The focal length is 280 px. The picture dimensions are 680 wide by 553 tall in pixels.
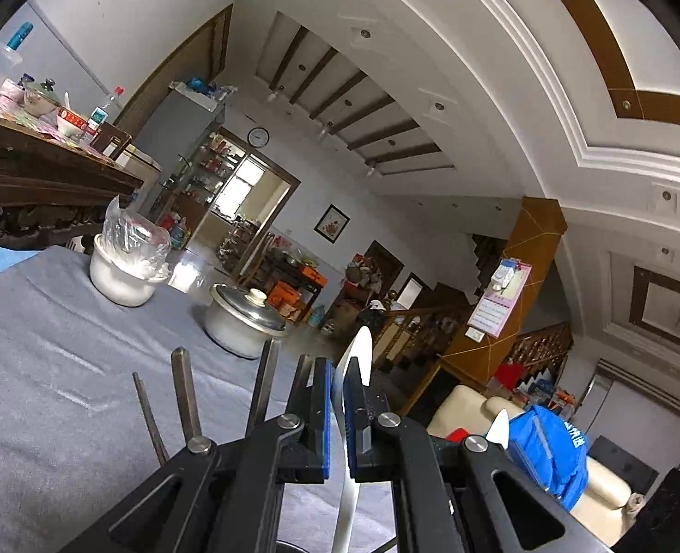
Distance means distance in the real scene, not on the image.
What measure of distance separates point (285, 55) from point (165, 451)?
11.855 ft

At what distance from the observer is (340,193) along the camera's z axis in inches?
199.77

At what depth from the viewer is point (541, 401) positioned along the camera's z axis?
263.1 cm

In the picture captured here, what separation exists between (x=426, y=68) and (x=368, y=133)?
1811mm

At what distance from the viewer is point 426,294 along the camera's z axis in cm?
614.5

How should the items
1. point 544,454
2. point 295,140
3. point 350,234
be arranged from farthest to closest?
point 350,234
point 295,140
point 544,454

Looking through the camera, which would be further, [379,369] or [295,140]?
[295,140]

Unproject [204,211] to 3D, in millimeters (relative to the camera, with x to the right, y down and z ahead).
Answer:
(-2220, -1095, 4215)

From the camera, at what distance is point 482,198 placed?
3.44m

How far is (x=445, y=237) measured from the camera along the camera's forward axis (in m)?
5.78

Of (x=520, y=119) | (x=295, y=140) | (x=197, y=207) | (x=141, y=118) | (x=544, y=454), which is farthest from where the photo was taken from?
(x=295, y=140)

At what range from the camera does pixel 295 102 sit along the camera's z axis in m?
3.60

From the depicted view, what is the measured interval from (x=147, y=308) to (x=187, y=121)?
8.913 ft

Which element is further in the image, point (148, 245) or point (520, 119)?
point (520, 119)

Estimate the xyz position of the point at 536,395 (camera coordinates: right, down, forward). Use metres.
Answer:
(2.659, 1.542, 2.880)

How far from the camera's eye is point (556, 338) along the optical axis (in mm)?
3336

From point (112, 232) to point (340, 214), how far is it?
492.8cm

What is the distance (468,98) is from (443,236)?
165.86 inches

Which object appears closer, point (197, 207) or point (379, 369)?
point (379, 369)

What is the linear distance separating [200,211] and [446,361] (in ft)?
13.65

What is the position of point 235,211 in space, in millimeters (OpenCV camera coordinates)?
(-1834, -1162, 4680)

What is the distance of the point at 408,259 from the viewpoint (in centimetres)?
592.4

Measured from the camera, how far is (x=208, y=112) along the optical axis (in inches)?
92.52
